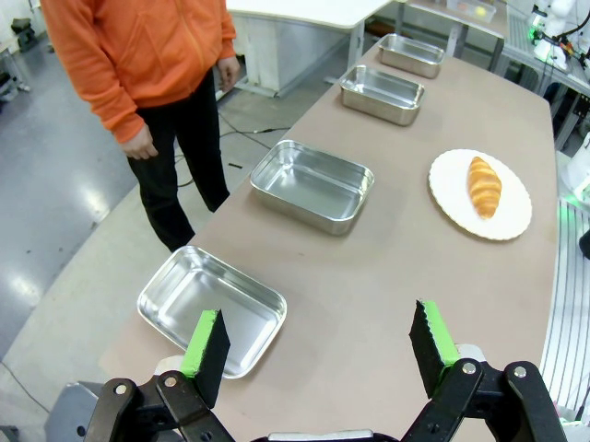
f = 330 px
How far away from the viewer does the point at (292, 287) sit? About 48.3 cm
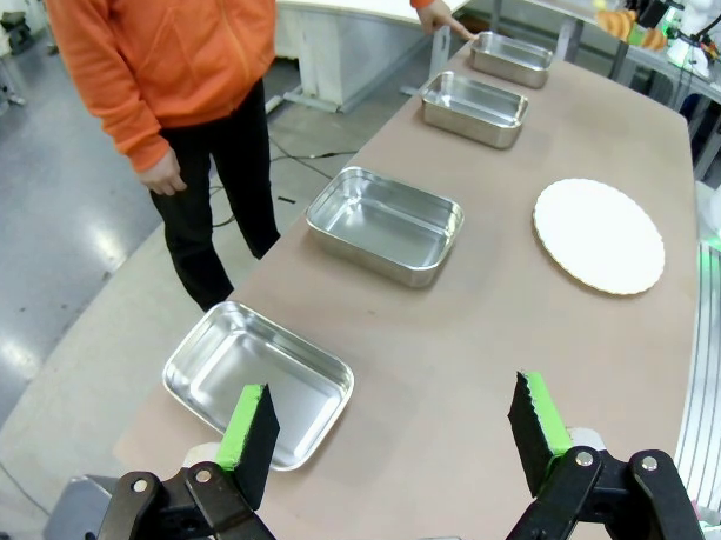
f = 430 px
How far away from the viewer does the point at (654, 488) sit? About 7.2 cm
